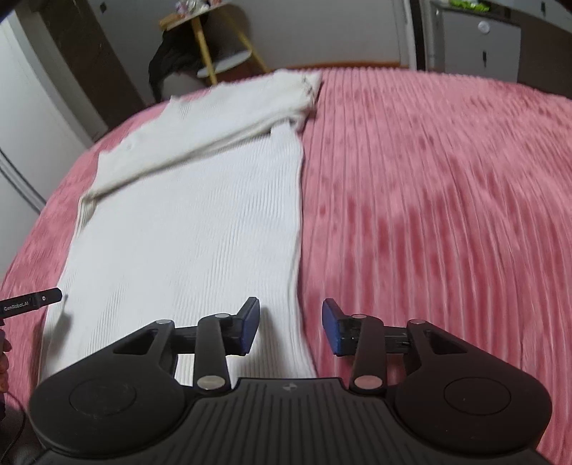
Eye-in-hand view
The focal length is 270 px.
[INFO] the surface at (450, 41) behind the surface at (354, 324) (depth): 2 feet
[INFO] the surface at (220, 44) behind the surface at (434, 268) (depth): 4 feet
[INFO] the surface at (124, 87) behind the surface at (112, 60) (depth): 1 foot
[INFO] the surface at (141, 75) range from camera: 6 feet
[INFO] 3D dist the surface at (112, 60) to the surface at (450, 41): 9 feet
